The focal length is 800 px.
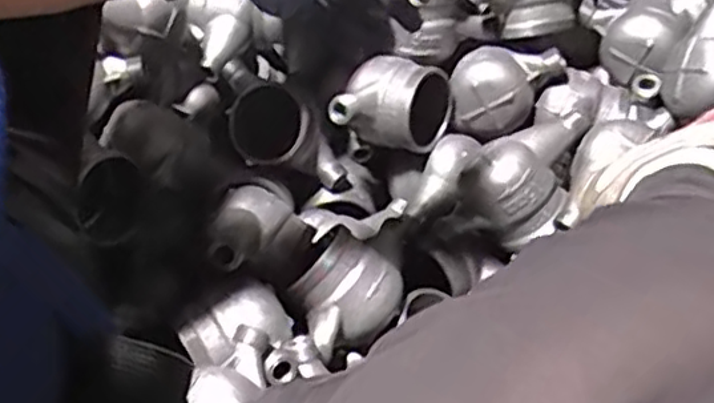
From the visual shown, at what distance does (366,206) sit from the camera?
78.5 cm

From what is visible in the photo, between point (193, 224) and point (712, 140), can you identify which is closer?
point (712, 140)

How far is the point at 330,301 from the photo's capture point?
0.635 meters

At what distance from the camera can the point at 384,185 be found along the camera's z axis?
0.787 m

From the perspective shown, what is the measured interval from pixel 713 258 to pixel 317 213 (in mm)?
502

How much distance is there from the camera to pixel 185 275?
0.663 m

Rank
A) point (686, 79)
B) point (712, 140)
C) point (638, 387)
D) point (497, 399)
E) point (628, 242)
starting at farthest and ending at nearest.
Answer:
point (686, 79), point (712, 140), point (628, 242), point (497, 399), point (638, 387)

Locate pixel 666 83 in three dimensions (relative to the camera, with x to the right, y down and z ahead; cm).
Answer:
(26.8, -10.2, 69.0)

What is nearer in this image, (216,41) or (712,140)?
(712,140)

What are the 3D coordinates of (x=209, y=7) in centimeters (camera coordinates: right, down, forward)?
(-14.7, -19.3, 79.0)

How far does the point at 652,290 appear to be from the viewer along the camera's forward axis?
0.263 meters

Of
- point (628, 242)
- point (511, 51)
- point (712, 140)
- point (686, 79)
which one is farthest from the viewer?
point (511, 51)

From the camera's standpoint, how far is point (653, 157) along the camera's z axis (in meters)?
0.598

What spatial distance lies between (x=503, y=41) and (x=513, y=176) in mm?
154

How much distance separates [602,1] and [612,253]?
22.22 inches

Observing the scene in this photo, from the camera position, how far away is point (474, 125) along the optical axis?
761 millimetres

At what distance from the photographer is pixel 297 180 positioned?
29.78 inches

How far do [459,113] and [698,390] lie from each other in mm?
553

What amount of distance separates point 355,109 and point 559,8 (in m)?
0.209

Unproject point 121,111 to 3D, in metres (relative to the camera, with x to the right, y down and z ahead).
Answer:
(-0.210, -0.081, 0.708)

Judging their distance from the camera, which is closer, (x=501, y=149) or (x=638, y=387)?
(x=638, y=387)

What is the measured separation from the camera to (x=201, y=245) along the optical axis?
666 mm

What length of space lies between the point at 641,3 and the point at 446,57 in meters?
0.189
